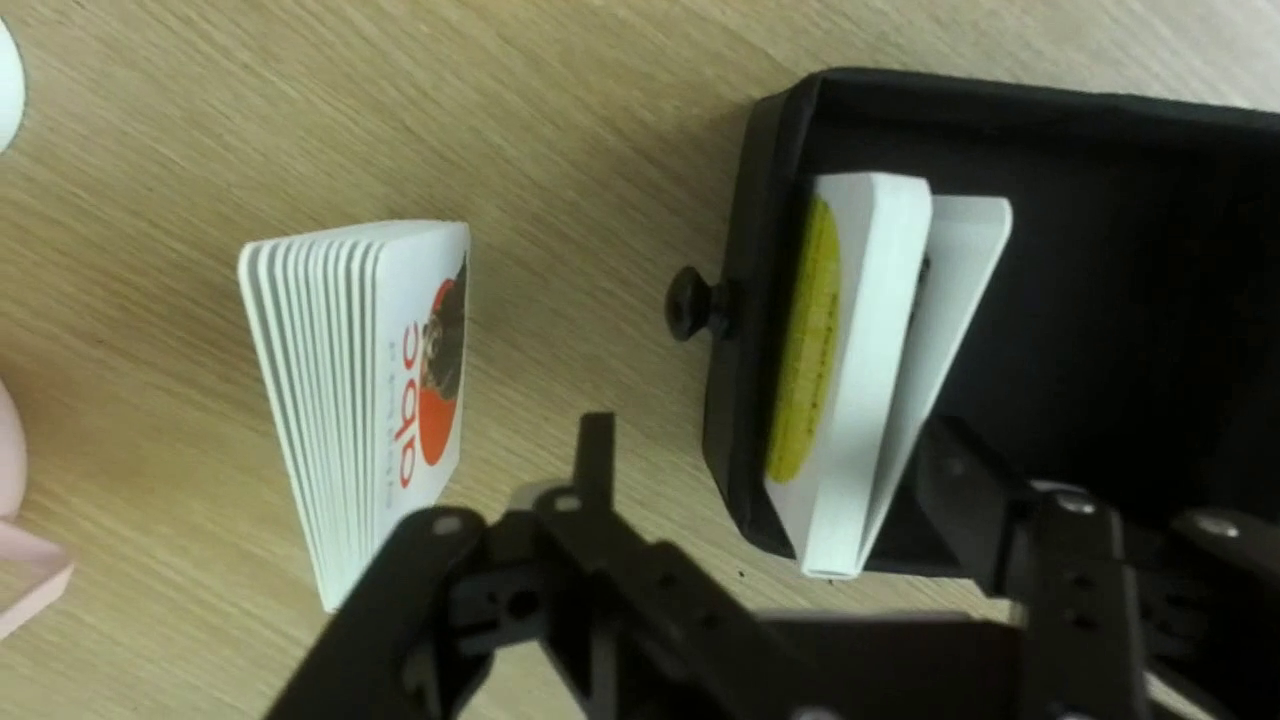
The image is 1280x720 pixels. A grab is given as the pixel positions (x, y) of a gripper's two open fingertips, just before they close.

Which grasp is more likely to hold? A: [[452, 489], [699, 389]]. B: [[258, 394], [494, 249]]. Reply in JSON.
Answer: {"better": "B", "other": "finger_hits_object"}

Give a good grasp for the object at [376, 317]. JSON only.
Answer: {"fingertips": [[252, 436], [506, 349]]}

